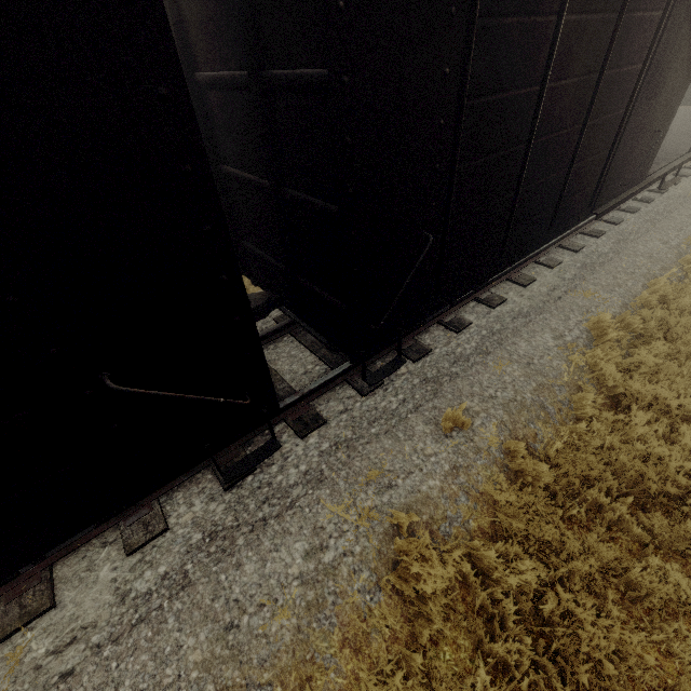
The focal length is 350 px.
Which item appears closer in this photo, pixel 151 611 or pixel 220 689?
pixel 220 689

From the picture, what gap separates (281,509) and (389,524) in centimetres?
120

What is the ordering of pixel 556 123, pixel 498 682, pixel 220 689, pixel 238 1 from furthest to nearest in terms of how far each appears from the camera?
pixel 556 123 → pixel 498 682 → pixel 220 689 → pixel 238 1

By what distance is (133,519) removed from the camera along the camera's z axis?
367 cm

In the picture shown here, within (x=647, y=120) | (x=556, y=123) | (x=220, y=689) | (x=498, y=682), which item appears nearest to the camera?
(x=220, y=689)

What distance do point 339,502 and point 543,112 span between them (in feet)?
15.8

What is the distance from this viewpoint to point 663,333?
6.30 meters

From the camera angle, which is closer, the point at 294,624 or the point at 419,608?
the point at 294,624

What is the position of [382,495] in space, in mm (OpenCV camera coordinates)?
(422, 1694, 3914)

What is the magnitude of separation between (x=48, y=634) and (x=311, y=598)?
2.30 m

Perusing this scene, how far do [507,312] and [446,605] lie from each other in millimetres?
4562

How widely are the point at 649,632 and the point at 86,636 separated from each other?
17.0 ft

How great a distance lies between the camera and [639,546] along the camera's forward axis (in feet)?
12.6

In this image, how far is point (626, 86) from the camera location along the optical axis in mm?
4695

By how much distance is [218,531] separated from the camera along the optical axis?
11.9 ft

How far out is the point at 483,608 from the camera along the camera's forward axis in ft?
11.4

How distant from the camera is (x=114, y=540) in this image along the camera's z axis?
141 inches

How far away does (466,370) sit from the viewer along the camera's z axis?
5301mm

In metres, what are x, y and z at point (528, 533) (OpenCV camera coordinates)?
(2.12, 2.18, 4.00)

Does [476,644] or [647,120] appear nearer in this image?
[476,644]

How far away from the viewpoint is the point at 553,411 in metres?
4.89

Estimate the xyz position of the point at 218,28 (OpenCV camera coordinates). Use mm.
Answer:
(-1074, -2682, 2924)

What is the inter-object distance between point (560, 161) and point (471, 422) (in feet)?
11.8
